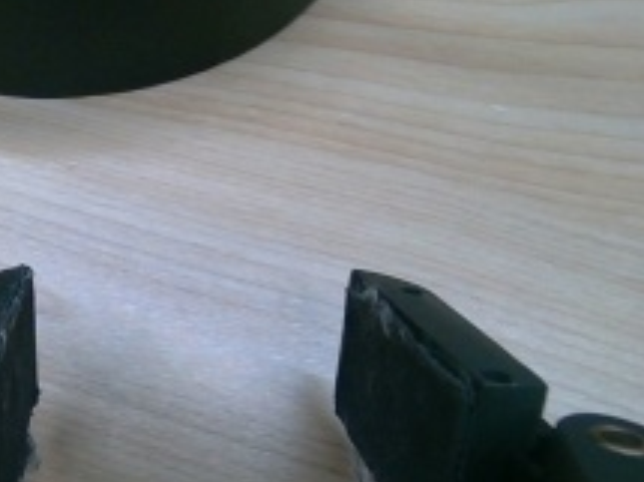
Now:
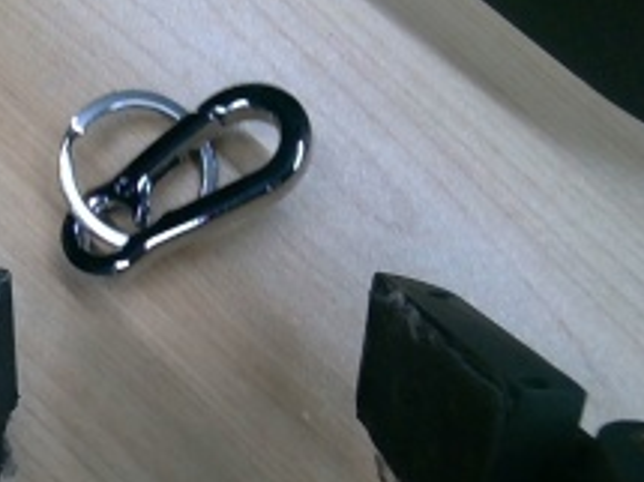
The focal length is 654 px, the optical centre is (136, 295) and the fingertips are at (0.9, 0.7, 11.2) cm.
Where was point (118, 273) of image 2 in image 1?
out of view
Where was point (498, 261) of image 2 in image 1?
out of view
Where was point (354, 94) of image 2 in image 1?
out of view
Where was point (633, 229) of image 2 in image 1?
[35, 169]
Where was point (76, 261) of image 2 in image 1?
out of view
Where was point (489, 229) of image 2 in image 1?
out of view
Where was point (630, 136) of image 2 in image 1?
[12, 109]
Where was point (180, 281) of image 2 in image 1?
out of view
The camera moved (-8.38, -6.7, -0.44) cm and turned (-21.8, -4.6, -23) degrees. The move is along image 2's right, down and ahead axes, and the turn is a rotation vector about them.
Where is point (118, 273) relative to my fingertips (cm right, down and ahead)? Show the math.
Match in image 1: out of view, so can't triangulate
Estimated depth: about 11.8 cm
Right of the camera = (x - centre x) * depth / focal length = (118 - 136) * 11.8 / 654 = -0.3 cm
Down from the camera = (y - centre y) * depth / focal length = (273 - 295) * 11.8 / 654 = -0.4 cm
From the fingertips = (right, down, depth) - fingertips = (-0.3, -0.4, 11.8) - (0.9, 0.7, 11.2) = (-1.2, -1.1, 0.6) cm
Is that point where the fingertips would close? maybe
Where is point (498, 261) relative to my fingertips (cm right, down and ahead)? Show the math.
Match in image 1: out of view, so can't triangulate
Estimated depth: about 12.3 cm
Right of the camera = (x - centre x) * depth / focal length = (498 - 136) * 12.3 / 654 = 6.8 cm
Down from the camera = (y - centre y) * depth / focal length = (261 - 295) * 12.3 / 654 = -0.6 cm
From the fingertips = (right, down, depth) - fingertips = (6.8, -0.6, 12.3) - (0.9, 0.7, 11.2) = (5.9, -1.3, 1.1) cm
Is that point where the fingertips would close? no
